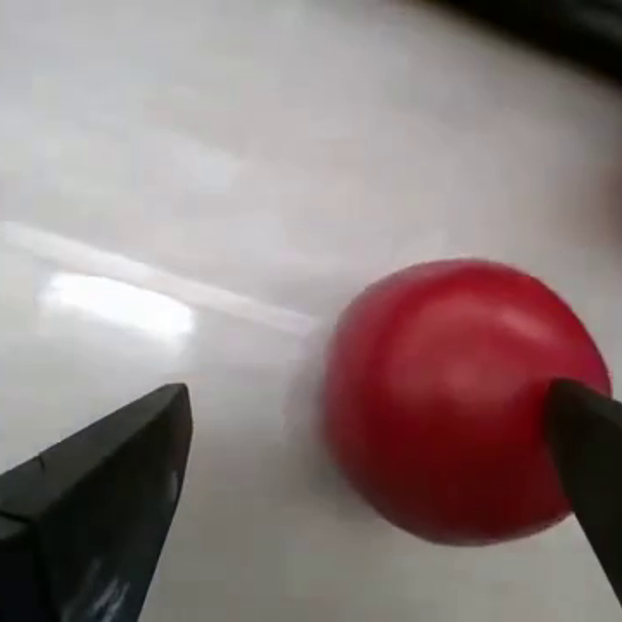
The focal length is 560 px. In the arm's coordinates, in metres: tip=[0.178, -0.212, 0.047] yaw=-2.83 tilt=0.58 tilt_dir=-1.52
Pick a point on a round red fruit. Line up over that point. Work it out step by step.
Round red fruit: at (465, 398)
Going straight down, the gripper lands at: (357, 410)
Gap right in the image ≈ 0.019 m
Gap up in the image ≈ 0.002 m
Image right, in the arm's axes = (cos(yaw), sin(yaw)) = (cos(-2.83), sin(-2.83)) = (-0.952, -0.307)
Image up, in the arm's axes = (-sin(yaw), cos(yaw)) = (0.307, -0.952)
Move = gap right × image right + gap up × image up = 0.019 × (-0.952, -0.307) + 0.002 × (0.307, -0.952) = (-0.017, -0.008) m
Target = tip + move = (0.178, -0.212) + (-0.017, -0.008) = (0.161, -0.220) m
Length of the move = √((-0.017)² + (-0.008)²) = 0.019 m
Lined up before moving (within 0.02 m)? 0.019 < 0.02, so yes
